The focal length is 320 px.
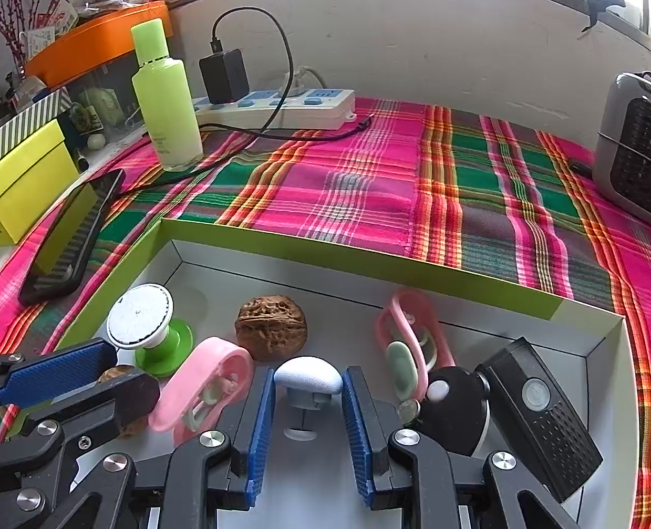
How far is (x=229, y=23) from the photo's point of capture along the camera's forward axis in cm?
41.5

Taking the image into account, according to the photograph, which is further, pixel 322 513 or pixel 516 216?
pixel 516 216

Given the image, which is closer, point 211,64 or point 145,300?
point 145,300

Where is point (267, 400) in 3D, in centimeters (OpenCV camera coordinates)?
(-1.8, 4.2, 9.4)

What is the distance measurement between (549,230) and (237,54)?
374 mm

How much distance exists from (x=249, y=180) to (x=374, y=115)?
181 mm

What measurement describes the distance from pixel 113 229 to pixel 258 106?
0.661 feet

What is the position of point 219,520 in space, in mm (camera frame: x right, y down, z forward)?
(-38, 95, 88)

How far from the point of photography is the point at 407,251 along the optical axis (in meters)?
0.18

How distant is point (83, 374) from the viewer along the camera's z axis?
0.339 feet

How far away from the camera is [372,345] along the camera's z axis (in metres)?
0.14

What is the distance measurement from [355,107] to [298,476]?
1.225 ft

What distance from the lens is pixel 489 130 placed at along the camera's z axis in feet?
1.02

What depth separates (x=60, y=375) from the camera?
0.09 m

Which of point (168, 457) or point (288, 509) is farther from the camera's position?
point (288, 509)

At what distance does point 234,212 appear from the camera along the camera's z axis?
0.715 feet

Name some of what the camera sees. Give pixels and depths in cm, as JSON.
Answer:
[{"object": "small white knob", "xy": [308, 374], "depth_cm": 10.7}, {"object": "black remote", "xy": [541, 418], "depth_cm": 8.6}, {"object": "pink clip", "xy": [202, 390], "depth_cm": 10.8}]

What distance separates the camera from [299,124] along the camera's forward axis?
0.32m
